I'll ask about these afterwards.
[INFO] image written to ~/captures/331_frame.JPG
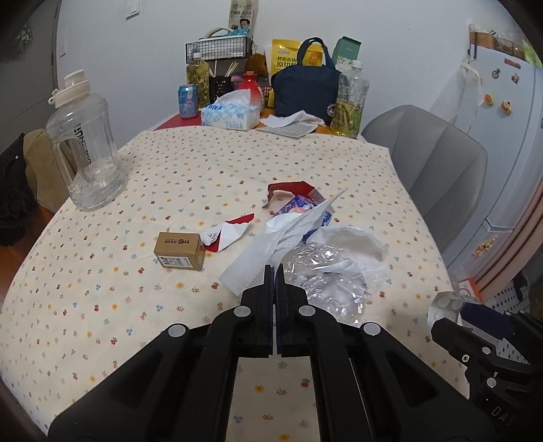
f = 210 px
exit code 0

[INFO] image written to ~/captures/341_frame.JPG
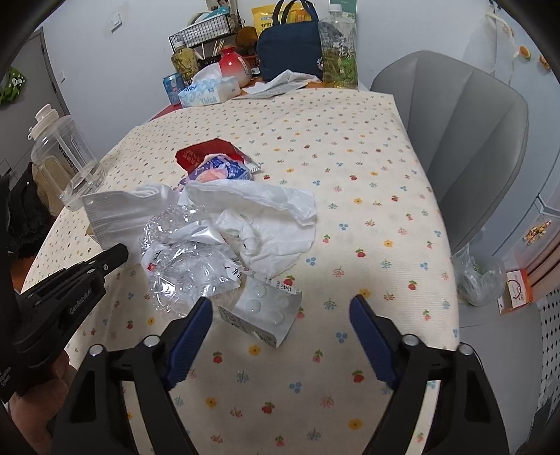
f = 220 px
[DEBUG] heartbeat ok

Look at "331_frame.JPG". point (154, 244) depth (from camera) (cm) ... 22
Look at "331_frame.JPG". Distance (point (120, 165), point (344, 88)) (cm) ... 55
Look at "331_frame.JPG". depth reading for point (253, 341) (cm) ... 7
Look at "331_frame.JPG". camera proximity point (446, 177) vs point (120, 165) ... point (120, 165)
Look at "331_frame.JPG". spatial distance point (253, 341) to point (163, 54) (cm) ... 114
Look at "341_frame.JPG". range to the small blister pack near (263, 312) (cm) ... 13
